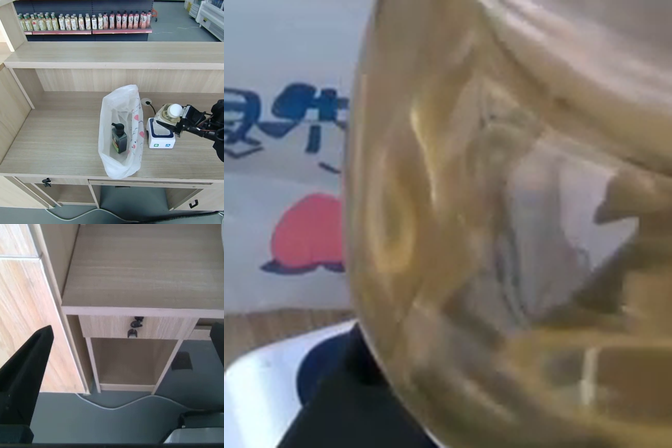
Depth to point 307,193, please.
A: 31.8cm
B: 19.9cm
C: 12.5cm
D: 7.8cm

B

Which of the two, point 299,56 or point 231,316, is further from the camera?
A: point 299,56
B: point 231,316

B

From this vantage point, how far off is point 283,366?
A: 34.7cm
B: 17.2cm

B

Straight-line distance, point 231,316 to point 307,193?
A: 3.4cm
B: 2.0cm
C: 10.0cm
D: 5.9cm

D

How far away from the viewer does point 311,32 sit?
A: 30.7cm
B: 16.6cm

B

